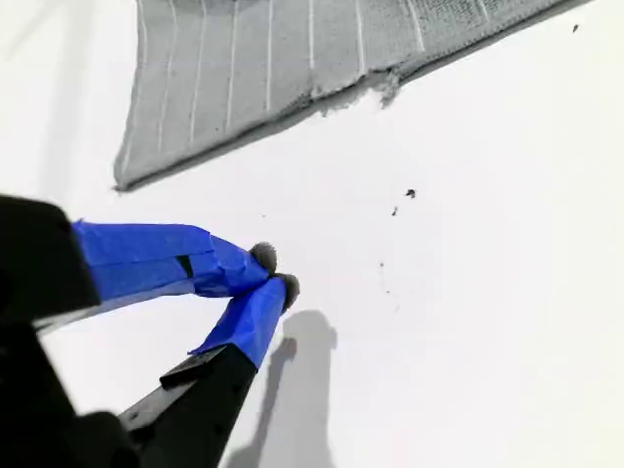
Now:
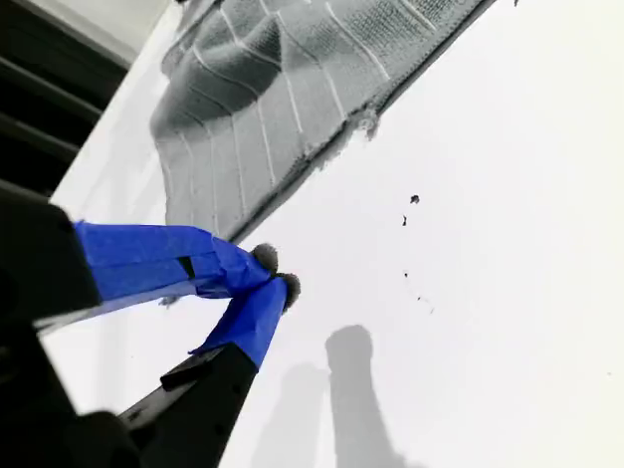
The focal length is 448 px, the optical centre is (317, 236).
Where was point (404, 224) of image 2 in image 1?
[393, 214]
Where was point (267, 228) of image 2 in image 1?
[249, 157]
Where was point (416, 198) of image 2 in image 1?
[412, 193]
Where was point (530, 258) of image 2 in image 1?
[498, 298]
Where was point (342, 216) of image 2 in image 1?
[333, 177]
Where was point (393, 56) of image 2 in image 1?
[435, 25]
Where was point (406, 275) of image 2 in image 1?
[381, 265]
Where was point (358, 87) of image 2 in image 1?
[388, 43]
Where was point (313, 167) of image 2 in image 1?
[316, 110]
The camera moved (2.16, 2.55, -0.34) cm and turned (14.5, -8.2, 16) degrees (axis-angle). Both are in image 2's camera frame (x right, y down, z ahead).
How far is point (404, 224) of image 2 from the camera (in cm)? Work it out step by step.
Match in image 1: (393, 214)
Lens distortion: small
With the camera's turn undone = (393, 214) rotated by (-14.5, 8.2, -16) degrees = (469, 298)
Disparity in y = 298 - 224 = 74 px
Pixels from centre = 298 - 236 = 62 px
Depth = (focal length × move down - pixels from centre × move ahead) / disparity = (448 × 2.55 - 62 × (-0.34)) / 74 = (1142.4 - (-21.08)) / 74 = 1163.48 / 74 = 15.7 cm
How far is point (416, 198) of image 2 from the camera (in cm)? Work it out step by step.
Match in image 1: (412, 193)
Lens distortion: small
With the camera's turn undone = (412, 193) rotated by (-14.5, 8.2, -16) degrees = (481, 271)
Disparity in y = 271 - 198 = 73 px
Pixels from centre = 271 - 236 = 35 px
Depth = (focal length × move down - pixels from centre × move ahead) / disparity = (448 × 2.55 - 35 × (-0.34)) / 73 = (1142.4 - (-11.9)) / 73 = 1154.3 / 73 = 15.8 cm
